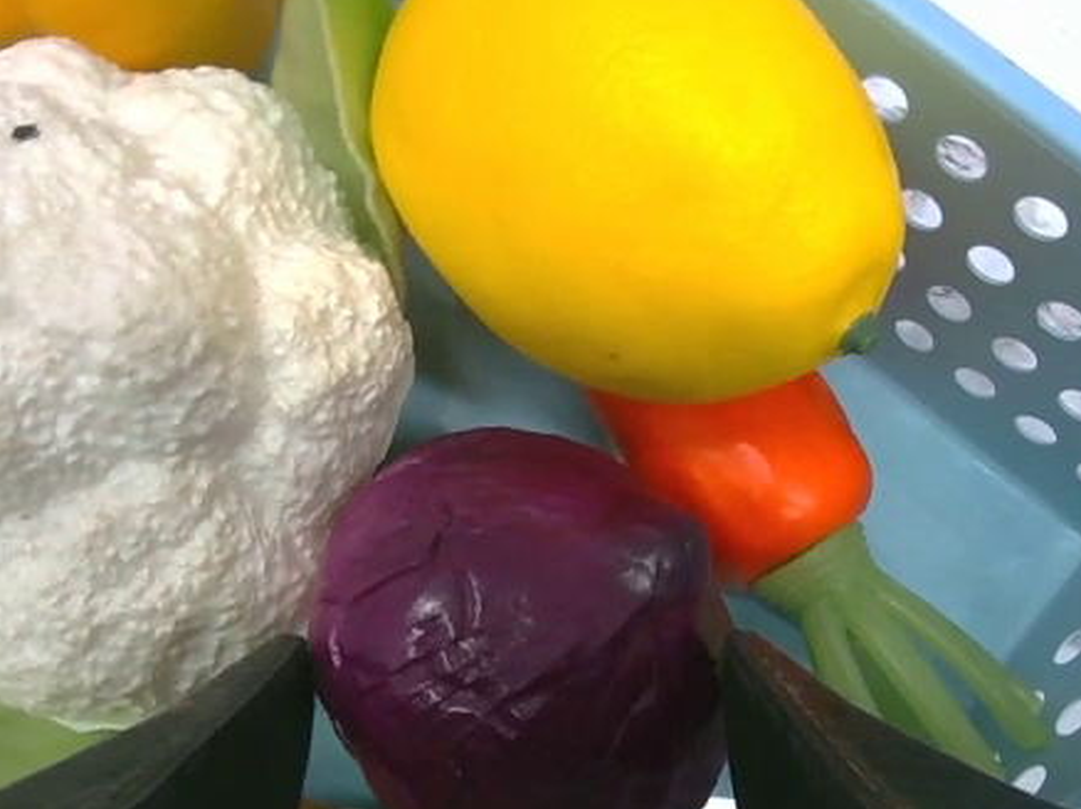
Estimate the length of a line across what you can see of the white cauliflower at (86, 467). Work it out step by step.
True size ≈ 9.5 cm
Edge pixels: (86, 53), (86, 726)
Apparent size = 726 - 53 = 673 px
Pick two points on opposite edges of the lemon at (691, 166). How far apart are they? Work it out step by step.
True size ≈ 6.9 cm
Edge pixels: (378, 166), (894, 166)
Apparent size = 894 - 378 = 516 px
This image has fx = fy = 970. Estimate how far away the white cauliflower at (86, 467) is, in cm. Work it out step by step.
Distance from the camera = focal length * true size / apparent size = 970 * 9.5 / 673 = 13.7 cm
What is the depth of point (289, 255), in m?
0.14
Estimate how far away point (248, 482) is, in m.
0.14
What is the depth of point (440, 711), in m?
0.12
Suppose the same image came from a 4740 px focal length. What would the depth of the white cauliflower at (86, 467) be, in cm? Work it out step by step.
Distance from the camera = focal length * true size / apparent size = 4740 * 9.5 / 673 = 66.9 cm
